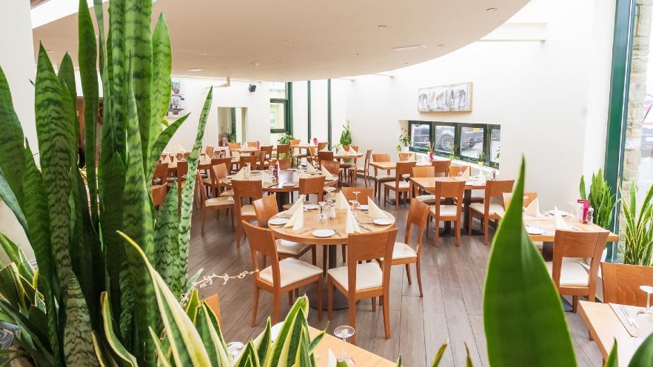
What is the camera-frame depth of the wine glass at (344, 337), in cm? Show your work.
Opposite edges: (348, 325), (347, 363)
Real size parallel to the image plane ≈ 14.3 cm
Apparent size = sqrt((348 - 347)^2 + (363 - 325)^2) = 38 px
Focal length ≈ 390 px
Depth = focal length * real size / apparent size = 390 * 14.3 / 38 = 146.8 cm
